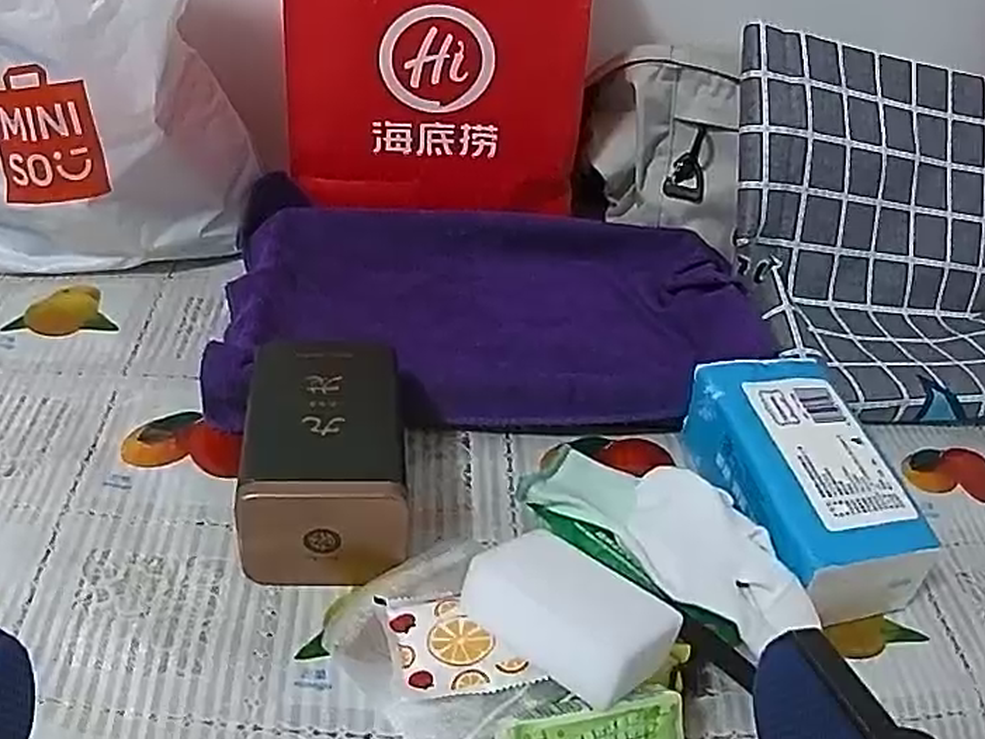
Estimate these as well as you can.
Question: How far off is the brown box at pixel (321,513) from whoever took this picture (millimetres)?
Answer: 394 mm

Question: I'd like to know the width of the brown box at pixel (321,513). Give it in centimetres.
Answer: 7.7 cm

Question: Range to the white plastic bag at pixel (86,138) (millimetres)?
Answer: 545 mm

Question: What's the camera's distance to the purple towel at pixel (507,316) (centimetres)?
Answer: 60.9 cm

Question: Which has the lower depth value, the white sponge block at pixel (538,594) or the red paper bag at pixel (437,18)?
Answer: the white sponge block

